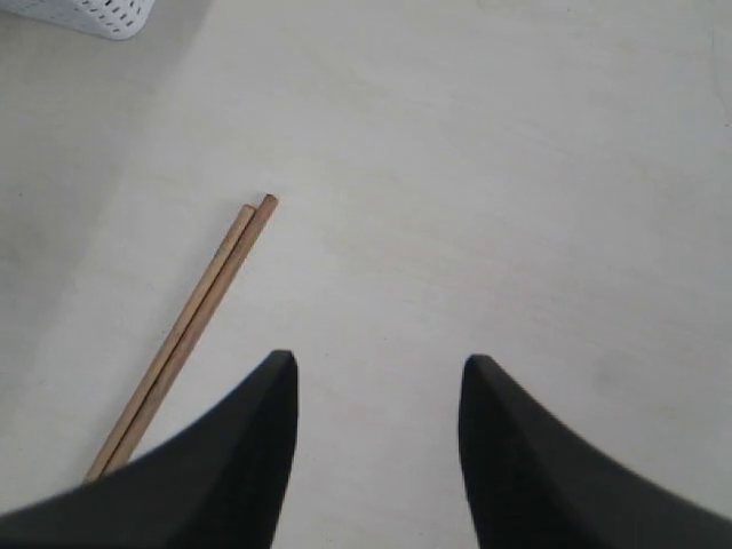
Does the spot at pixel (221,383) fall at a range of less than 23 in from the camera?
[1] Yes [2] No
[1]
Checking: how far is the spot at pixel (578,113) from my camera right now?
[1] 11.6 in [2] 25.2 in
[1]
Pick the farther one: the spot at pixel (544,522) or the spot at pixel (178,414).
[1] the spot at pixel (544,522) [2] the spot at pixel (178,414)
[2]
